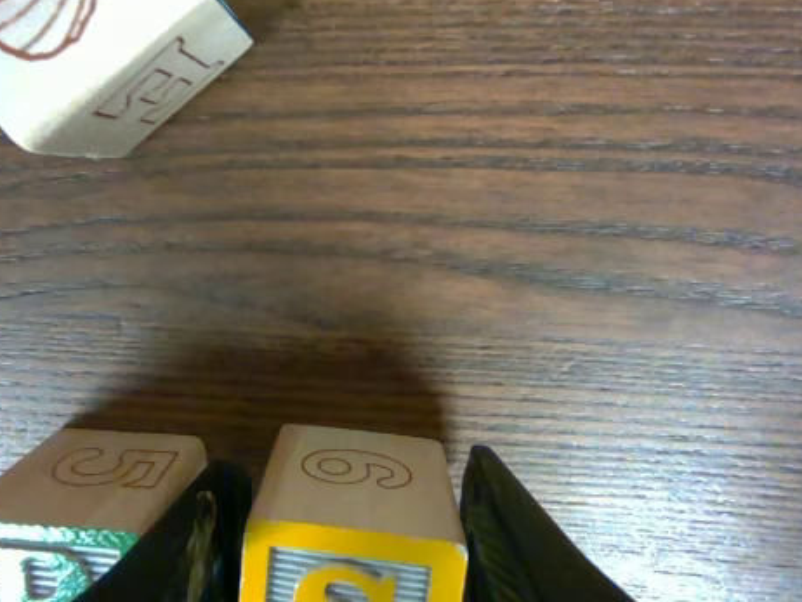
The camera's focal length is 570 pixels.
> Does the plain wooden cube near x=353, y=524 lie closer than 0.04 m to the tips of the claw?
Yep.
